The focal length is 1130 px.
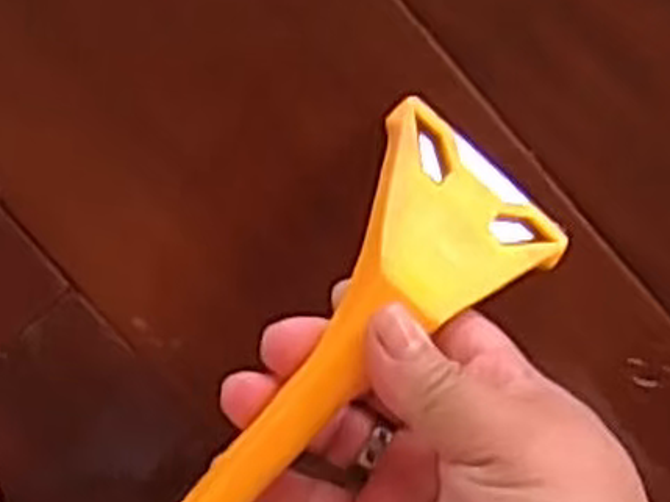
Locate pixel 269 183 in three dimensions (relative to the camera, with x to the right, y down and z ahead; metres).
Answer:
(-0.019, -0.020, 0.328)

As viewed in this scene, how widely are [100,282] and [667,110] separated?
17.4 centimetres

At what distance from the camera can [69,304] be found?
0.331 metres

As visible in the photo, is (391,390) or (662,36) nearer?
(391,390)

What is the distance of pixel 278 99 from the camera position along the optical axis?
1.070 feet

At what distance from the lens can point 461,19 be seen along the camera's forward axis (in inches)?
12.92

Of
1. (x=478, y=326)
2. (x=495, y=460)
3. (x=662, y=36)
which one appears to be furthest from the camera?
(x=662, y=36)

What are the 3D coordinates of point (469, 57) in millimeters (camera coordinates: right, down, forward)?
(38, -56, 329)

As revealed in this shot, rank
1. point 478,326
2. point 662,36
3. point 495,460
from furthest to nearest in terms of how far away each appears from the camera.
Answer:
point 662,36
point 478,326
point 495,460

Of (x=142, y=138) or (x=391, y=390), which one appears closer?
(x=391, y=390)

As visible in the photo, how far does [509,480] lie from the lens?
0.252m

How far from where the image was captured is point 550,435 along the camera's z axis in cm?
25.8

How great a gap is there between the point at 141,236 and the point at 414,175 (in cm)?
8.3

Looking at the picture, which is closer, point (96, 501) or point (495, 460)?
point (495, 460)

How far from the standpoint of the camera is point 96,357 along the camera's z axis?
33.2 cm

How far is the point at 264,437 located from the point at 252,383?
0.015 m

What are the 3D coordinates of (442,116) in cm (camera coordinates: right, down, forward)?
(3.1, -3.8, 32.7)

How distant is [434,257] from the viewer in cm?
30.4

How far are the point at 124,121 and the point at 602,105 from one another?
13.9cm

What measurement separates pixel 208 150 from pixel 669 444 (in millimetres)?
163

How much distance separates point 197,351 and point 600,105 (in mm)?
138

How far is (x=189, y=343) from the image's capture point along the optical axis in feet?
1.089

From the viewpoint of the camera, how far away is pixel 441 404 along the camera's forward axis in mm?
267
